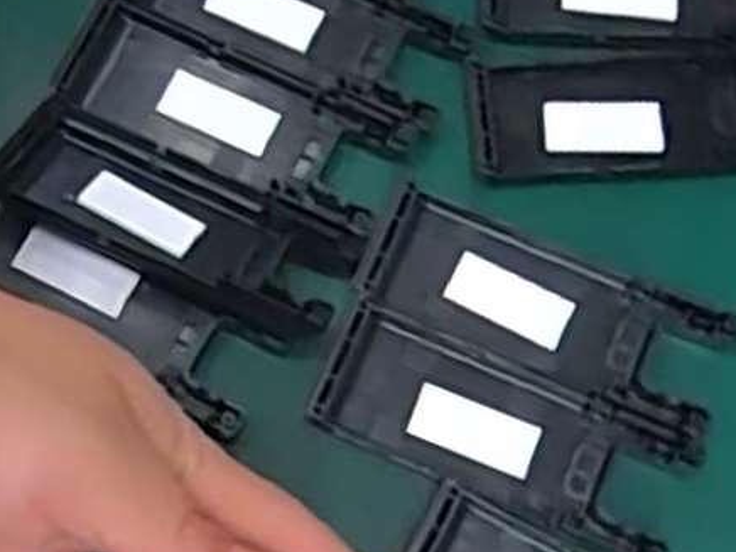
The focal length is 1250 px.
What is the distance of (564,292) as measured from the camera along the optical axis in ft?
1.218

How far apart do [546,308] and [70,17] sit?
180mm

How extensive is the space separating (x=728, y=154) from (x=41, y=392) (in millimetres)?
240

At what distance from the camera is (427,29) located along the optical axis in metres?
0.390

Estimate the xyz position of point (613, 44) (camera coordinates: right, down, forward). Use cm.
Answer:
(7.5, -7.1, 40.0)

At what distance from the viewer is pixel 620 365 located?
0.366 m

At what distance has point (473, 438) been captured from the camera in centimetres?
35.8

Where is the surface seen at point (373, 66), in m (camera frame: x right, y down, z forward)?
(0.001, -0.064, 0.388)

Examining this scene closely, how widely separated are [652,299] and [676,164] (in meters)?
0.045

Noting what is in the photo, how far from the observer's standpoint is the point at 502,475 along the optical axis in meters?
0.355

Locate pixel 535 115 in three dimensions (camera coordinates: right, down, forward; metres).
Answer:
(0.050, -0.049, 0.390)

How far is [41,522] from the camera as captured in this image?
233 millimetres

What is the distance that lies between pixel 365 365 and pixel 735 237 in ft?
0.375

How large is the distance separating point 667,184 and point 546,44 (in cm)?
5.7

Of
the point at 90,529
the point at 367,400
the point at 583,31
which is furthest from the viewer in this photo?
the point at 583,31

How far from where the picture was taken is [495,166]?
0.381 meters

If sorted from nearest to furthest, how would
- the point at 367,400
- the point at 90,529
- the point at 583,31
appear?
the point at 90,529, the point at 367,400, the point at 583,31

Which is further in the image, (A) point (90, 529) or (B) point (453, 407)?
(B) point (453, 407)

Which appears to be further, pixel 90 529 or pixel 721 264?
pixel 721 264

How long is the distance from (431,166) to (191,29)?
0.280 feet

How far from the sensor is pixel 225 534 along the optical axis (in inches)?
9.77

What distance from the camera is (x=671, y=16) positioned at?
40.6 centimetres
